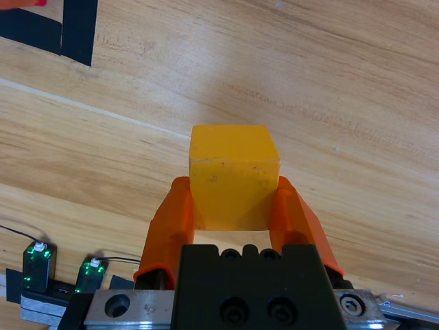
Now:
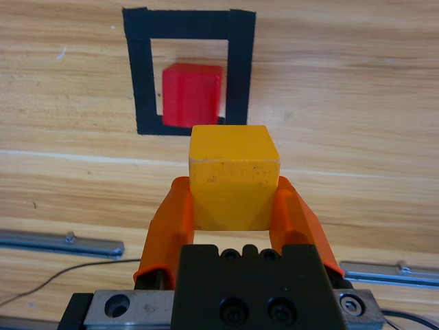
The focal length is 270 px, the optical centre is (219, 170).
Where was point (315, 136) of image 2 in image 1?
[182, 84]
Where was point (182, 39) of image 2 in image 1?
out of view
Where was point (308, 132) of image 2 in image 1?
[173, 76]
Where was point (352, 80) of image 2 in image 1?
[233, 17]
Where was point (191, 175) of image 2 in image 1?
moved
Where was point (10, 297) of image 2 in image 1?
out of view
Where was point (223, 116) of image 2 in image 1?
[61, 21]
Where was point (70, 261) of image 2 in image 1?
out of view
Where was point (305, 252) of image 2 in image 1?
on the gripper
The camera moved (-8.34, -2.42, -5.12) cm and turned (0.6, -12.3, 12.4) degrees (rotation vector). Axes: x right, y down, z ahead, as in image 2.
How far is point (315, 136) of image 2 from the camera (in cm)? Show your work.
Match in image 1: (182, 84)
Lens distortion: small
Without the rotation = (182, 84) rotated by (-0.6, 12.3, -12.4) degrees = (223, 92)
Shift in x = 223 - 315 = -92 px
Pixels from centre = 223 - 219 = 4 px
Depth = (focal length · move right - pixels from centre · move ahead) / shift = (270 · (-8.34) - 4 · (-5.12)) / (-92) = (-2251.8 - (-20.48)) / (-92) = -2231.32 / (-92) = 24.3 cm
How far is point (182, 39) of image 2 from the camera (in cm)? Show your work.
Match in image 1: out of view, so can't triangulate
Depth ≈ 21.1 cm
